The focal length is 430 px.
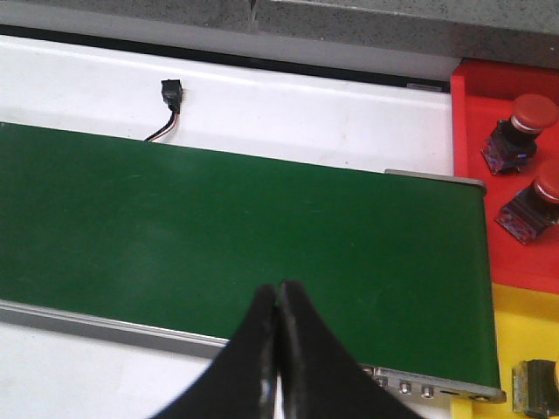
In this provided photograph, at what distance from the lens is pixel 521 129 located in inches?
14.50

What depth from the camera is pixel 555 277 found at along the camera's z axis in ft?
1.189

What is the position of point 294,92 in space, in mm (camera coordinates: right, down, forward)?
(20, -120, 483)

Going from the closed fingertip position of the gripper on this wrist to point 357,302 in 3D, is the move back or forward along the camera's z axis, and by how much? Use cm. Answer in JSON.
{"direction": "forward", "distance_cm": 17.2}

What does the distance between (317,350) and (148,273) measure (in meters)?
0.242

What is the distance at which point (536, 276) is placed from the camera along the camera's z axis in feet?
1.090

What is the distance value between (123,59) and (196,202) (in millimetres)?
279

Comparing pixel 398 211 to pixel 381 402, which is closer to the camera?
pixel 381 402

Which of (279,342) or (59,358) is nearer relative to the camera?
(279,342)

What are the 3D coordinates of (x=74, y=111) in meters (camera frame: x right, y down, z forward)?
(-0.220, -0.096, 0.473)

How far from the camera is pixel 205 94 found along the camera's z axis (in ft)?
1.586

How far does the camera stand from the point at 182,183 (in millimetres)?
338

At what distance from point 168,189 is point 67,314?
11.1 centimetres

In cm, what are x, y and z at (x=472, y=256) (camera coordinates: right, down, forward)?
(13.8, 4.0, 30.4)

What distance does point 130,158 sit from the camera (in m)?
0.351

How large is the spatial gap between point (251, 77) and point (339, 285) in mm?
294

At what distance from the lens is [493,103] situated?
0.467 metres

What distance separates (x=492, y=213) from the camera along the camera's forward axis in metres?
0.394

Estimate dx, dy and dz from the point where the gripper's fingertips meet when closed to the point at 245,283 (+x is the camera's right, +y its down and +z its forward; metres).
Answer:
(-0.024, 0.026, 0.180)

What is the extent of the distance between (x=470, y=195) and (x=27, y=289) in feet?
1.063

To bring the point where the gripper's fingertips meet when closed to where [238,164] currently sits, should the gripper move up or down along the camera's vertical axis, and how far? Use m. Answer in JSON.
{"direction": "up", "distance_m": 0.060}

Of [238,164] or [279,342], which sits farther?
[238,164]

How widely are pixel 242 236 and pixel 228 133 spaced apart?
0.172 m

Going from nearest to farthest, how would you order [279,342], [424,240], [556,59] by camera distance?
[279,342]
[424,240]
[556,59]

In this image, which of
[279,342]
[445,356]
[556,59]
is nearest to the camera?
[279,342]

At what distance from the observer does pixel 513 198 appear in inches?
14.46

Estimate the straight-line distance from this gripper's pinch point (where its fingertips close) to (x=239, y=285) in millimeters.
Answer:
183
